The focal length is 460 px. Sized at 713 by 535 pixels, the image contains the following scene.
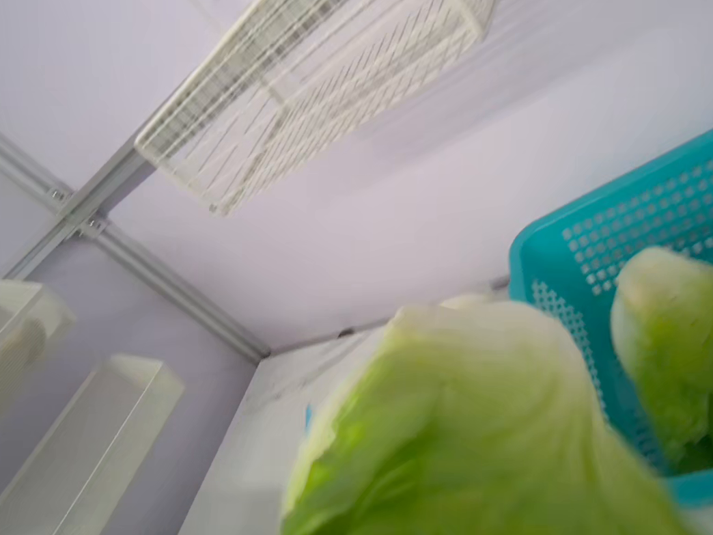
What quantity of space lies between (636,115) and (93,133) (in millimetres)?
660

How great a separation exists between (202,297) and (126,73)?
16.54 inches

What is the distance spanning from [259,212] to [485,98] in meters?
0.36

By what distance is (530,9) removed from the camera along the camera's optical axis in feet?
1.21

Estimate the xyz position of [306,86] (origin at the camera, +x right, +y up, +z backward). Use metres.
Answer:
(-0.047, 0.169, -0.470)

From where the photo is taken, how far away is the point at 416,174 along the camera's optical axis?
52.7cm

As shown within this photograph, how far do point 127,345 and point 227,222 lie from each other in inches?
11.04

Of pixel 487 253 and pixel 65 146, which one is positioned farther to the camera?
pixel 65 146

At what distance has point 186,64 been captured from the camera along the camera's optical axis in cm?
52.0

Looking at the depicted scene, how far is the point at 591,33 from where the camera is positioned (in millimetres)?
365

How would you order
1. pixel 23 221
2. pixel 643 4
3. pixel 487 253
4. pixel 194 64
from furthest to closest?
pixel 23 221
pixel 487 253
pixel 194 64
pixel 643 4

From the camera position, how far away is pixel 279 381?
830 millimetres

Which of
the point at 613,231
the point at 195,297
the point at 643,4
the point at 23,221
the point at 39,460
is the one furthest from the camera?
the point at 195,297

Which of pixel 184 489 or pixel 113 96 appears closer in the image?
pixel 113 96

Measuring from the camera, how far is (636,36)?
1.163ft

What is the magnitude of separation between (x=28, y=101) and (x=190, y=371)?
452 millimetres

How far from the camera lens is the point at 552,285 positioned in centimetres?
43.5

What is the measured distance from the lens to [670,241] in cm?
40.9

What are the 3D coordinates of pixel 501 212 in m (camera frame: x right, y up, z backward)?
(0.172, 0.060, -0.521)

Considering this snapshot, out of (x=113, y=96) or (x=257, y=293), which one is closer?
(x=113, y=96)

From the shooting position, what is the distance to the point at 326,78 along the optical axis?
1.486 feet

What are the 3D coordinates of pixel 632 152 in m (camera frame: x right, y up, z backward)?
(0.270, 0.104, -0.419)

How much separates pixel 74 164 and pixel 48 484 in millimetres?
415
